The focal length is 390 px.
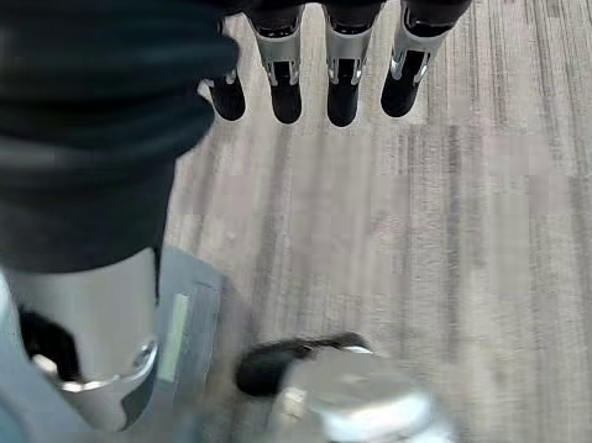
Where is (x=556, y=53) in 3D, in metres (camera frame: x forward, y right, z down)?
(0.673, 0.464, -0.300)

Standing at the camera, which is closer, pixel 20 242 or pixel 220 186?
pixel 20 242

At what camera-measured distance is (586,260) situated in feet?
1.861

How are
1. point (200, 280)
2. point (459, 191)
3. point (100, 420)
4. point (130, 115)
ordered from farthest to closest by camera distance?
1. point (459, 191)
2. point (200, 280)
3. point (100, 420)
4. point (130, 115)

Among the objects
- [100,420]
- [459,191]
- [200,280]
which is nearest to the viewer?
[100,420]

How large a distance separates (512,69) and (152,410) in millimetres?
742

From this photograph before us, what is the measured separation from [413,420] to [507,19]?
2.468ft

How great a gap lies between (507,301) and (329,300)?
0.257 metres

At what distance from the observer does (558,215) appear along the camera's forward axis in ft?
1.931

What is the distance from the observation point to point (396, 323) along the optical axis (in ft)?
1.825

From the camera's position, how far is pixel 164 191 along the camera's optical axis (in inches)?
2.52

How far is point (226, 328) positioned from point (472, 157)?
469 mm

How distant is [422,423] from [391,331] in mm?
331

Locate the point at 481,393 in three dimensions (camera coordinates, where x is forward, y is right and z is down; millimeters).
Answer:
(527, 252, 233)

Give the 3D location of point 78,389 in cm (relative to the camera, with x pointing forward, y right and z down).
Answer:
(7.9, -4.2, 3.3)

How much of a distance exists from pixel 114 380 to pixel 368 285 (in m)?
0.518

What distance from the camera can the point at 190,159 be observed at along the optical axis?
2.167 feet

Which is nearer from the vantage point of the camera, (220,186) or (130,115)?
(130,115)

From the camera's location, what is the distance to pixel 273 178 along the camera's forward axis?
0.638 meters

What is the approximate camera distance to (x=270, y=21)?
10.8 centimetres

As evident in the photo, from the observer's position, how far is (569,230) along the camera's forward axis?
1.907ft

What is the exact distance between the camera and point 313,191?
24.60 inches

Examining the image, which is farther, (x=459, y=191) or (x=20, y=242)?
(x=459, y=191)
